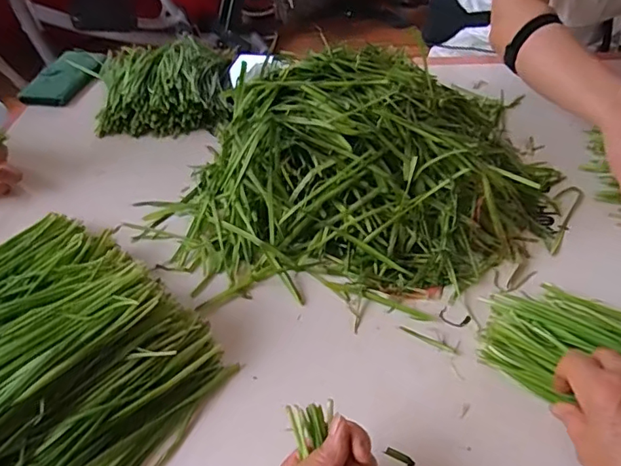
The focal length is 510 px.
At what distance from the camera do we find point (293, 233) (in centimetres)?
54.5

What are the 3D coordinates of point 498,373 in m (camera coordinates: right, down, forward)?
(0.163, 0.122, 0.445)

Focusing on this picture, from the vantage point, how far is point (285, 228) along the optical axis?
545 mm

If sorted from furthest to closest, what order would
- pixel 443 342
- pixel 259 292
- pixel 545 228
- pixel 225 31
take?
pixel 225 31
pixel 545 228
pixel 259 292
pixel 443 342

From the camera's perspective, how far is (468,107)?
2.261 feet

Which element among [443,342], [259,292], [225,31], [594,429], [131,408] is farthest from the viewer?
[225,31]

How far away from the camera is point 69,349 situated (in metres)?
0.41

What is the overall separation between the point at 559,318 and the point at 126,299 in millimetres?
372

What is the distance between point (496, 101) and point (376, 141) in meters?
0.33

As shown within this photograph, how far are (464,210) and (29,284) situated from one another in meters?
0.44

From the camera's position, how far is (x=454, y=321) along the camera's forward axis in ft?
1.60

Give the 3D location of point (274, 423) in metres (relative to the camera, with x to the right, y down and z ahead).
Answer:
(-0.030, 0.157, 0.425)

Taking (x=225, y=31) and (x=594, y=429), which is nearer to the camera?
(x=594, y=429)

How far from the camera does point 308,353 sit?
47.0cm

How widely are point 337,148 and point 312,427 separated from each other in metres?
0.30

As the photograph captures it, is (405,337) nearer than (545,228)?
Yes

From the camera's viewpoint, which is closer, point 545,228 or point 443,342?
point 443,342

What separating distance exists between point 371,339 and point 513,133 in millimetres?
406

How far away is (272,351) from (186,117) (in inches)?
16.02

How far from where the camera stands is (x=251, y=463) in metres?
0.40

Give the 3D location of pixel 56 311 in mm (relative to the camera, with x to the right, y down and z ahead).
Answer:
(-208, 65, 422)

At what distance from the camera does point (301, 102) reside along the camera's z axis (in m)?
0.59

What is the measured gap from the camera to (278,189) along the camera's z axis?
55.7 cm
